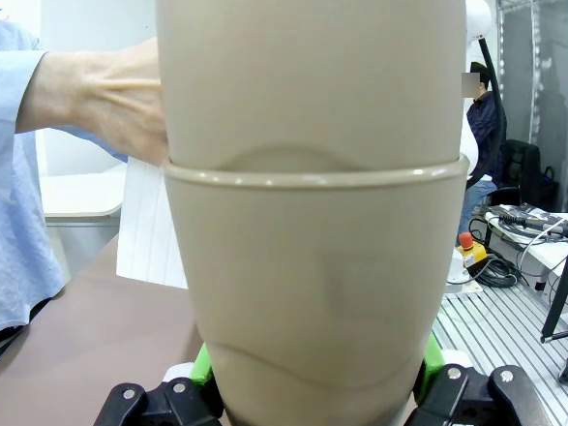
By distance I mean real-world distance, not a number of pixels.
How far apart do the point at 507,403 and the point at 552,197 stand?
363.8 cm

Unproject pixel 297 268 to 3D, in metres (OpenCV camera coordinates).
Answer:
(0.003, 0.011, 0.067)

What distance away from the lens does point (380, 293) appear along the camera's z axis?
7.0 cm

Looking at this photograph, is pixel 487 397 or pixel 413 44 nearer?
pixel 413 44

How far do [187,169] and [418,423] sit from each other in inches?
3.22

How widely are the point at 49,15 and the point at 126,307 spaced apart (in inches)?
75.03

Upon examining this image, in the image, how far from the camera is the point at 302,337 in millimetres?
73

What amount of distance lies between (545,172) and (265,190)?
3.76 meters

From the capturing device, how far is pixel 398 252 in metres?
0.07

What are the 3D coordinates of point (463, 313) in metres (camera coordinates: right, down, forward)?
(0.424, 0.233, 0.728)

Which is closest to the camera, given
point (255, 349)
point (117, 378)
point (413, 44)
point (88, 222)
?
point (413, 44)

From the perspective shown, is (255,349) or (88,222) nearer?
(255,349)

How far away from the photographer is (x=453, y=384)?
8.4 cm

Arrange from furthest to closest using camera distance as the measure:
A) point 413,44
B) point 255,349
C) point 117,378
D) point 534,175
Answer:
1. point 534,175
2. point 117,378
3. point 255,349
4. point 413,44

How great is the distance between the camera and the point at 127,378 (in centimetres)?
37.3

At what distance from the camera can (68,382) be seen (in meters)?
0.35

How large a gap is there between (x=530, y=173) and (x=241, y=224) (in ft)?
10.03

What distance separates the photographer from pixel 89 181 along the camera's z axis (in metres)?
1.42

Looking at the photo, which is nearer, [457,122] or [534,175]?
[457,122]

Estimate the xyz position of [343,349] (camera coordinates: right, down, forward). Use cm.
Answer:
(1.3, 3.1, 7.4)

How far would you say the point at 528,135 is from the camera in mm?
3020

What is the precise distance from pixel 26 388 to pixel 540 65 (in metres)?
4.18

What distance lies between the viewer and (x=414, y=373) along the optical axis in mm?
90
